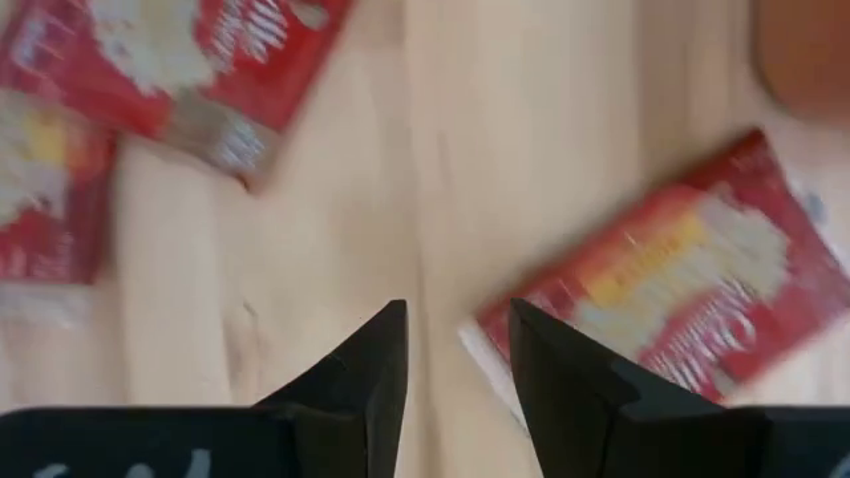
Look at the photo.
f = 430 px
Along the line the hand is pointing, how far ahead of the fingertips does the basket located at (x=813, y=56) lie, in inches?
3.9
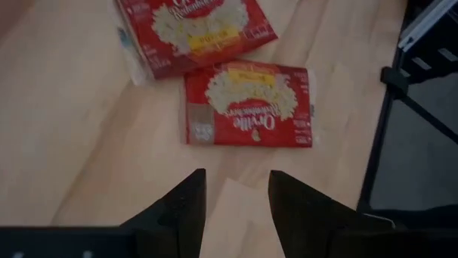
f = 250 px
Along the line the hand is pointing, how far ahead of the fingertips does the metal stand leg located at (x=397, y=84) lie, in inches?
11.9
